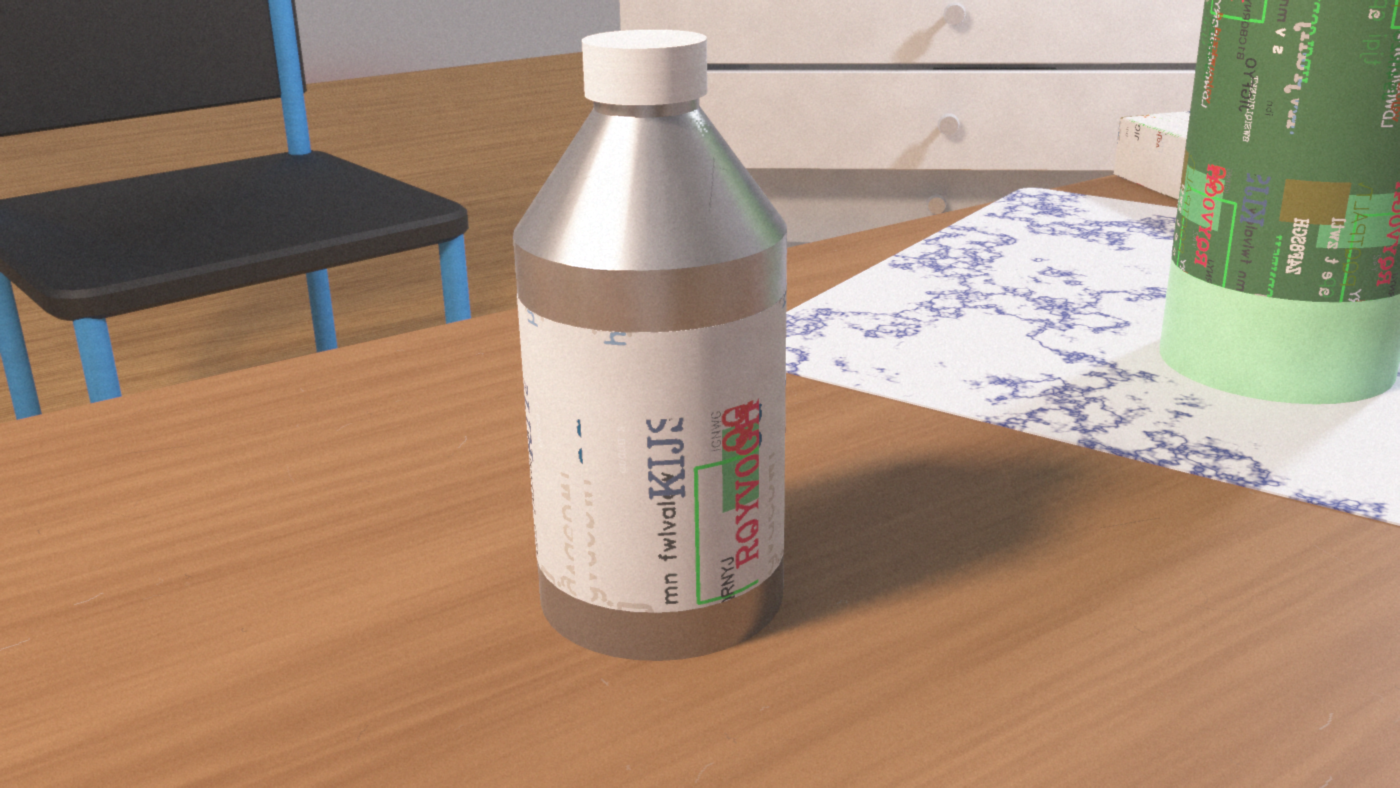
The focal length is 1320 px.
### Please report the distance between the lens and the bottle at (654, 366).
31.4 centimeters

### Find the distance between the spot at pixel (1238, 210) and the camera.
47.7 centimeters

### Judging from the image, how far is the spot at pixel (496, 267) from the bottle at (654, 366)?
247.8 centimeters

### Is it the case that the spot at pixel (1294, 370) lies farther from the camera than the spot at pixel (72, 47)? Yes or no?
no

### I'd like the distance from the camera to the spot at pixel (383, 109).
431.6 centimeters

